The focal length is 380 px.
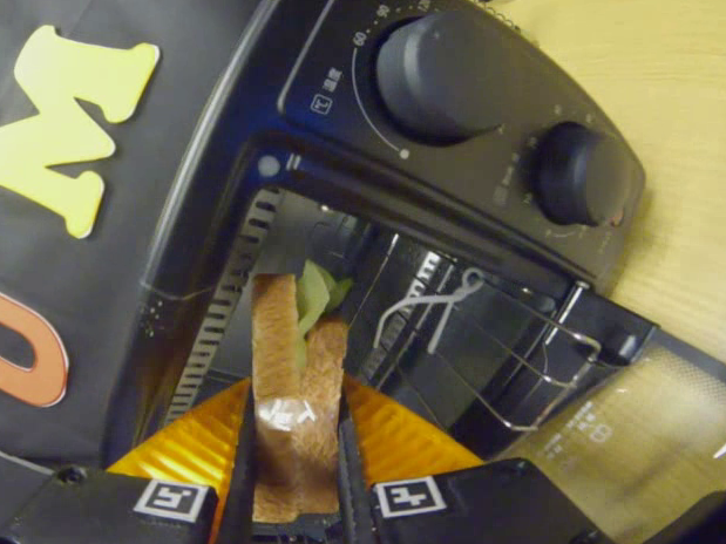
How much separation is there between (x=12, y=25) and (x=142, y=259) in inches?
25.31

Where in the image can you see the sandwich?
(296, 379)

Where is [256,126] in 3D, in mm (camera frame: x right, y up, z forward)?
(-20, 33, 69)

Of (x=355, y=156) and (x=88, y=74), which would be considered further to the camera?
(x=88, y=74)

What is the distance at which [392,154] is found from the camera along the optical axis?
0.265 feet

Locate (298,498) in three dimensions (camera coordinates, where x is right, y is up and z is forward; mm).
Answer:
(-16, -84, 102)

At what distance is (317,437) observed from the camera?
0.108m

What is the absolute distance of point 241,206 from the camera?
7.7 centimetres

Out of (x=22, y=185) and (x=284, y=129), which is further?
(x=22, y=185)

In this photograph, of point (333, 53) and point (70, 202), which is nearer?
point (333, 53)

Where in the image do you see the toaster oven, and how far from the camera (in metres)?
[357,156], 0.078 metres

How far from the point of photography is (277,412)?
0.109m

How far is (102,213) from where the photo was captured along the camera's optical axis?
1.575 ft

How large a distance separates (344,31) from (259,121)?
3.0 centimetres

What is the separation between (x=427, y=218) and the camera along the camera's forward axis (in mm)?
96

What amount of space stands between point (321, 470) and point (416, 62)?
0.126 meters

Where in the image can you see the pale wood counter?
(708,109)

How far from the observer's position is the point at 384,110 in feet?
0.250

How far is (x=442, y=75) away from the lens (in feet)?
0.221

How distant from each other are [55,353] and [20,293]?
0.142 metres
